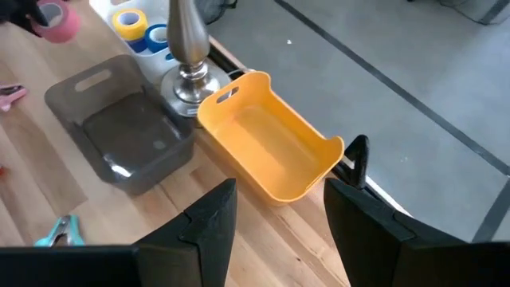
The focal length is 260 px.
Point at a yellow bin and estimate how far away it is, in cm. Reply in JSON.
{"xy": [284, 156], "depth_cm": 44.6}
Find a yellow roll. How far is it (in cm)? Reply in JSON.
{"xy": [130, 19], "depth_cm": 50.6}
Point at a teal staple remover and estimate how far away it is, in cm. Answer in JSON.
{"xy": [66, 230], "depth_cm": 34.7}
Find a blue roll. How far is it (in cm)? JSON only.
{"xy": [156, 42], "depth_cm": 47.6}
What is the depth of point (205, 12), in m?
1.684
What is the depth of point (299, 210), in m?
0.409
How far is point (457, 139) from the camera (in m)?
1.618
